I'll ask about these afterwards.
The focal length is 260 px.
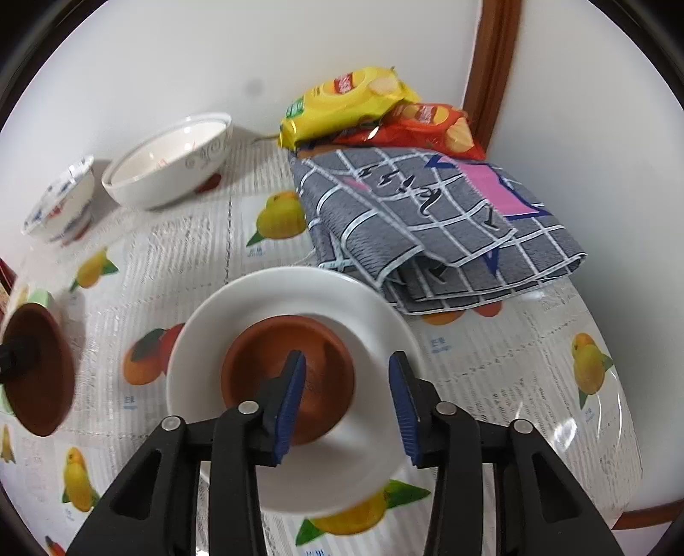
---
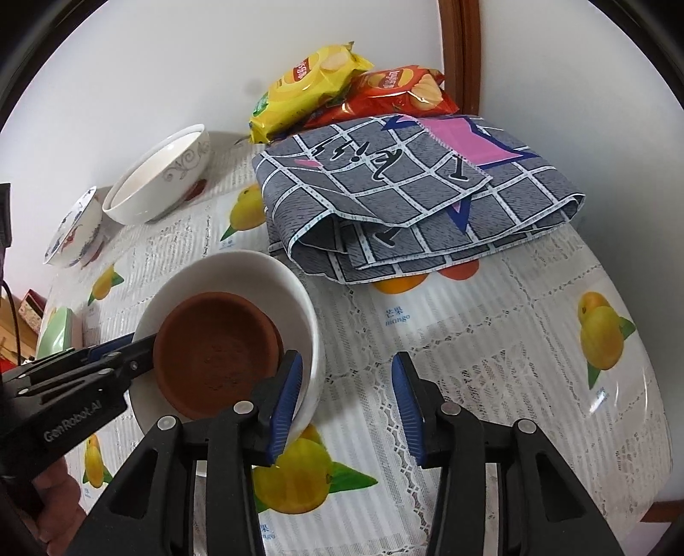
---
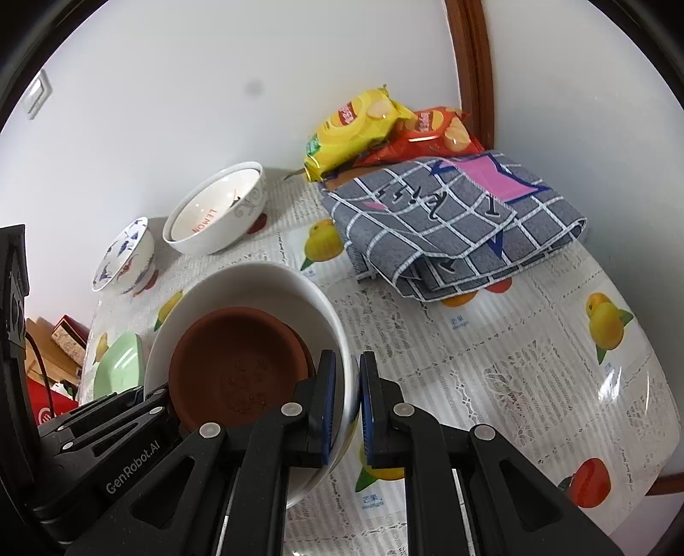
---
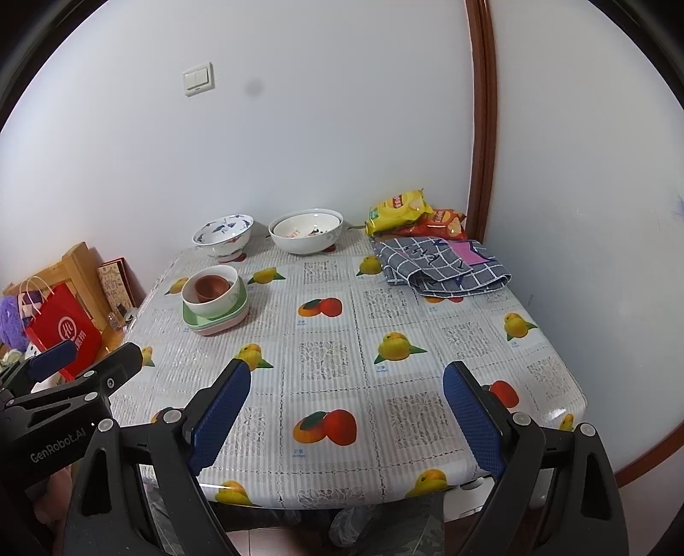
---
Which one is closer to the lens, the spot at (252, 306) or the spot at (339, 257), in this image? the spot at (252, 306)
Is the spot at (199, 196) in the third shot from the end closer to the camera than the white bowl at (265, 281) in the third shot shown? no
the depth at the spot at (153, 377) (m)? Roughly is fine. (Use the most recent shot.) ~0.37 meters
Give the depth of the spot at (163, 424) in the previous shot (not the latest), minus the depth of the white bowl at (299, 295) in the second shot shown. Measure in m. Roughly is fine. -0.04 meters
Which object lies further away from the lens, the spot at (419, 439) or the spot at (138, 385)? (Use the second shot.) the spot at (138, 385)
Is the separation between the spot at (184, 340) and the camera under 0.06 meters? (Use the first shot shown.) no
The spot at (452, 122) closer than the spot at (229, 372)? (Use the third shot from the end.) no
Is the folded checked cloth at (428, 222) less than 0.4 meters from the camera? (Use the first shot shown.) yes
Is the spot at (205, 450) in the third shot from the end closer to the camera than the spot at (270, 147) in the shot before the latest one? yes
